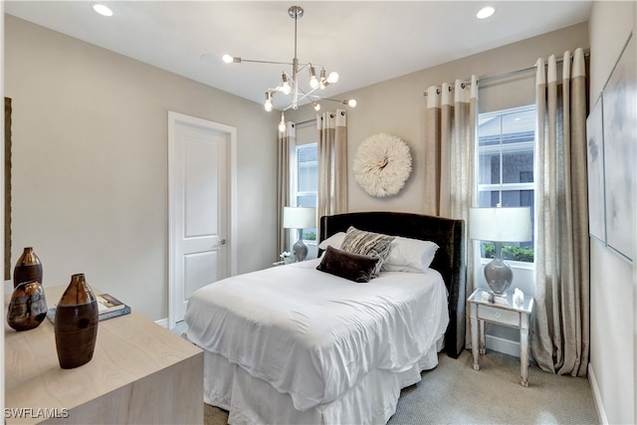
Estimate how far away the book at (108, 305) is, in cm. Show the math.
Edges: (98, 310), (125, 304)
Actual size ≈ 12.8 cm
Size in the image = sqrt((125 - 98)^2 + (310 - 304)^2) = 28 px
Focal length ≈ 300 px
Depth = focal length * actual size / size in the image = 300 * 12.8 / 28 = 137.1 cm
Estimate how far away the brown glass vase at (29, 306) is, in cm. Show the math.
Edges: (27, 281), (27, 330)
Actual size ≈ 19.0 cm
Size in the image = 330 - 281 = 49 px
Depth = focal length * actual size / size in the image = 300 * 19.0 / 49 = 116.3 cm
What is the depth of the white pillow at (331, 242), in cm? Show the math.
Edges: (318, 248), (345, 233)
Actual size ≈ 34.1 cm
Size in the image = sqrt((345 - 318)^2 + (248 - 233)^2) = 31 px
Depth = focal length * actual size / size in the image = 300 * 34.1 / 31 = 330.0 cm
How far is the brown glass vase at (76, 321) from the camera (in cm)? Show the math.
Edges: (76, 273), (76, 367)
Actual size ≈ 29.5 cm
Size in the image = 367 - 273 = 94 px
Depth = focal length * actual size / size in the image = 300 * 29.5 / 94 = 94.1 cm
